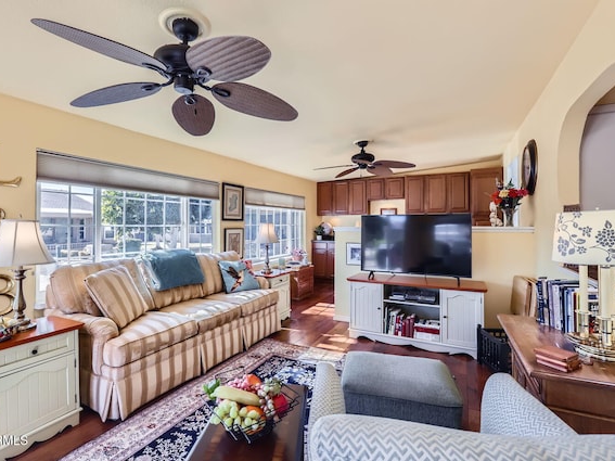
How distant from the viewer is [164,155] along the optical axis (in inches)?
136

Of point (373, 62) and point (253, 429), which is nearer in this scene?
point (253, 429)

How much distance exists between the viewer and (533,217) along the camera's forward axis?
10.4 ft

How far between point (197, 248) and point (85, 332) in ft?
6.47

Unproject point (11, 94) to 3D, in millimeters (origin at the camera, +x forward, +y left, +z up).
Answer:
(2212, 2209, 1011)

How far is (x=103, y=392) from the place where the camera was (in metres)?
2.01

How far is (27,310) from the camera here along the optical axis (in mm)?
2370

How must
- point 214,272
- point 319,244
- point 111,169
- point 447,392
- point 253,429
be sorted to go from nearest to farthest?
point 253,429, point 447,392, point 111,169, point 214,272, point 319,244

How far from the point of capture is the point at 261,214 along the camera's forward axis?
5.39m

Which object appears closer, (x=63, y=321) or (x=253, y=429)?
(x=253, y=429)

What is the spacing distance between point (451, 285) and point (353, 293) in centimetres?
105

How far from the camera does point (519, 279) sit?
10.3 ft

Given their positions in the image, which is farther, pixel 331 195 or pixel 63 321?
pixel 331 195

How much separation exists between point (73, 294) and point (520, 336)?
9.90 feet

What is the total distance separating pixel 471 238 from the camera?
125 inches

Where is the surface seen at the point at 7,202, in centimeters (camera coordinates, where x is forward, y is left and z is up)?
(224, 227, 21)

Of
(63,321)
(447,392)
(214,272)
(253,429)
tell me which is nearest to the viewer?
(253,429)

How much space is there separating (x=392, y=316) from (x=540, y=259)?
1498 millimetres

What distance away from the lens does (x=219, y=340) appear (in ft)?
9.08

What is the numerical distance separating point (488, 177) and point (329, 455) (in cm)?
551

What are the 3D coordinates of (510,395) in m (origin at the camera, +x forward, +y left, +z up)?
(1.12, -0.72, -0.59)

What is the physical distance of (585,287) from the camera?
1476 mm

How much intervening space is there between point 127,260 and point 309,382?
198 cm
